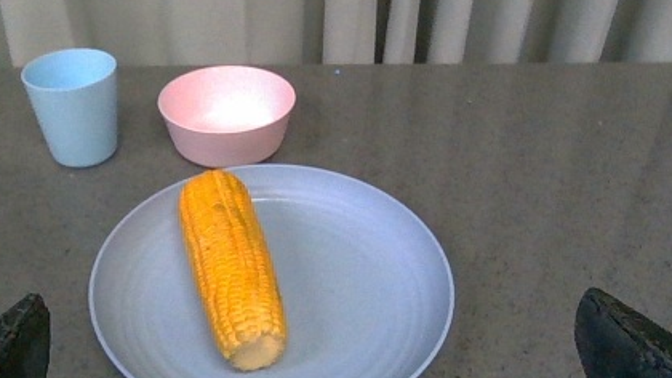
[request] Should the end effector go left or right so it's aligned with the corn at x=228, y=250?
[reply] To grasp the corn at x=228, y=250, the jaws have to slide left.
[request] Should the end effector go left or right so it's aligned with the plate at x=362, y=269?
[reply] To grasp the plate at x=362, y=269, the jaws have to slide right.
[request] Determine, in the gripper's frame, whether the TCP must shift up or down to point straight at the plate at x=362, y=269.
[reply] In the end effector's frame, the vertical direction toward the plate at x=362, y=269 is down.
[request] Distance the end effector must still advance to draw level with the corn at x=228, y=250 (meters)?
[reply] Along where the gripper points, the separation between its tips and the corn at x=228, y=250 is 0.227 meters.
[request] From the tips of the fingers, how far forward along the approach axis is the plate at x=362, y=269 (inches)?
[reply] Projected onto the approach axis, the distance from the fingertips to the plate at x=362, y=269 comes to 10.2 inches.
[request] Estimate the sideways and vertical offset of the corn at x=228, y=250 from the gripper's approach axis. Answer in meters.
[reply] To center the corn at x=228, y=250 on the tool axis, the gripper moves 0.027 meters to the left and 0.164 meters down.
